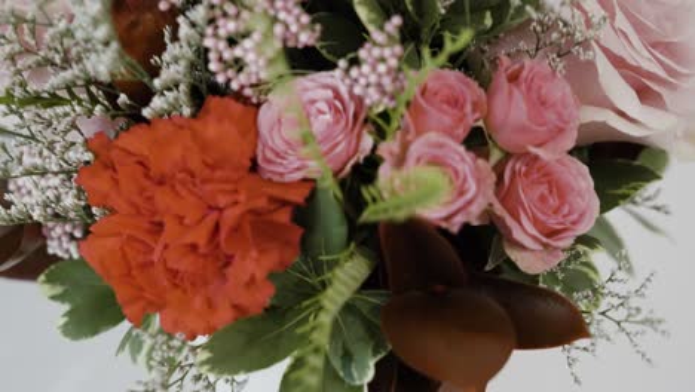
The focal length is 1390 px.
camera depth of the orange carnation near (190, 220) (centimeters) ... 41.7
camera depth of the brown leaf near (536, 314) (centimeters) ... 44.5
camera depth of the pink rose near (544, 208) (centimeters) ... 43.8
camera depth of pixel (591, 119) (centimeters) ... 45.0
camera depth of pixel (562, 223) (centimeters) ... 44.0
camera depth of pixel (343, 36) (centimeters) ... 45.2
